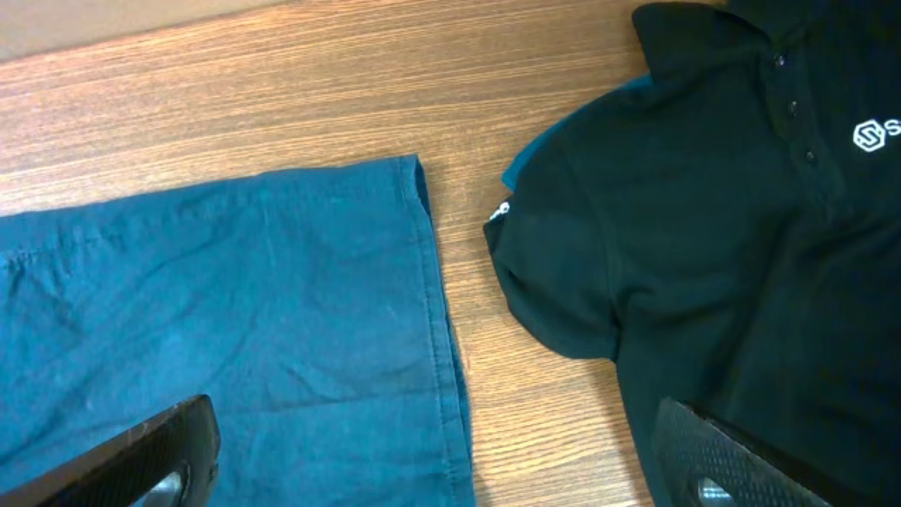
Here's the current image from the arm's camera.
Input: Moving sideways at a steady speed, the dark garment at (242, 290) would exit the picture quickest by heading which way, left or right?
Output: left
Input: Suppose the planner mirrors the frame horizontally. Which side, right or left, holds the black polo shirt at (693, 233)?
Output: left
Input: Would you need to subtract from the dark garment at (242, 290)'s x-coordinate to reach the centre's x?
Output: no
